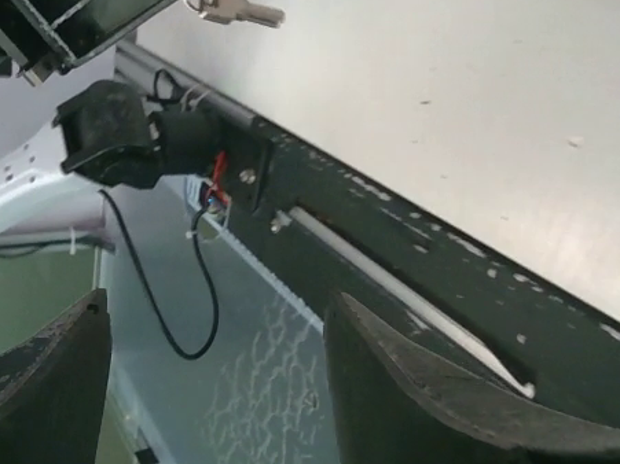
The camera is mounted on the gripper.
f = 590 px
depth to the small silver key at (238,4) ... 27.0 centimeters.
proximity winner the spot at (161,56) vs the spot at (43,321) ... The spot at (161,56).
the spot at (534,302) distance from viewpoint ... 33.5 centimeters.
